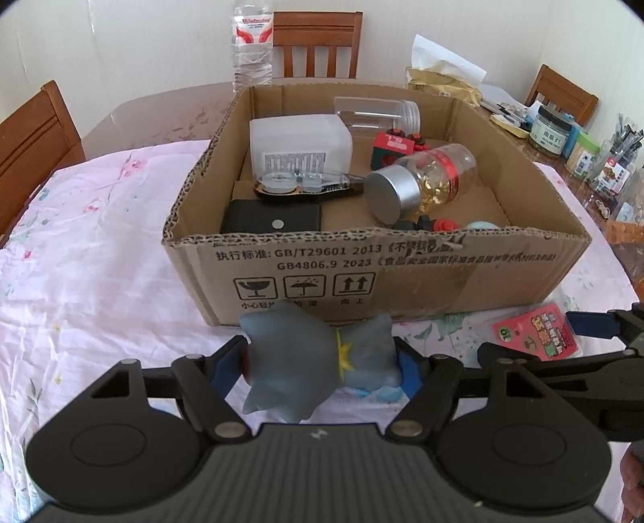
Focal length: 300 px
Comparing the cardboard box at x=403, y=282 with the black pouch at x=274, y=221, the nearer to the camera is the cardboard box.
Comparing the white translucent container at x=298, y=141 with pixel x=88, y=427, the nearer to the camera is pixel x=88, y=427.
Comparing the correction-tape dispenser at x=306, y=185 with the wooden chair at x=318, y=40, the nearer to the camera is the correction-tape dispenser.
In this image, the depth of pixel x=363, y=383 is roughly 12.7 cm.
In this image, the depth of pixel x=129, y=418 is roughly 5.5 cm.
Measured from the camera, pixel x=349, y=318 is 17.2 cm away.
